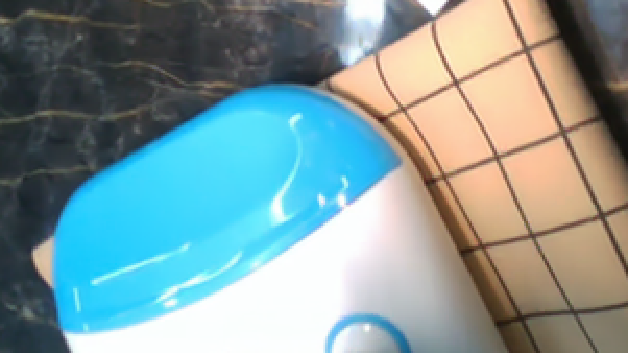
Prompt: From where this photo was taken, how far away is the spot at (103, 287)? Round it. Spell it out.
Response: thirty-two centimetres

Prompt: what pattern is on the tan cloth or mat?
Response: dark grid lines

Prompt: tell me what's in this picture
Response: a glossy white object with a bright blue top and a blue ring on its front sits on a tan gridded cloth or mat, over a dark marble-look surface.

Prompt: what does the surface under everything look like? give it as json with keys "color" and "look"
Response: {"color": "black", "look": "shiny marble with gold veins"}

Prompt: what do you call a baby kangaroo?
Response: a baby kangaroo is called a joey.

